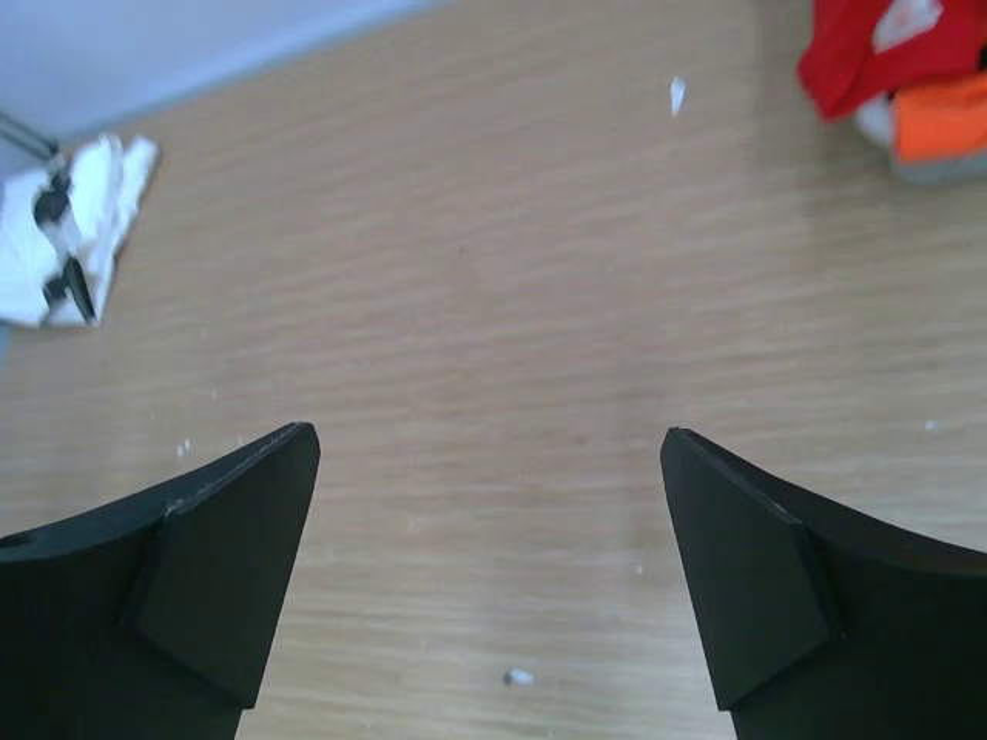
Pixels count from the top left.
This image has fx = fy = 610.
### From the viewpoint of someone looking out from the camera, is the small white scrap at (676, 93) on their right or left?
right

### As seen from the camera, a string stretched from the gripper to the small white scrap at (676, 93) would run in which direction, left or right?
right

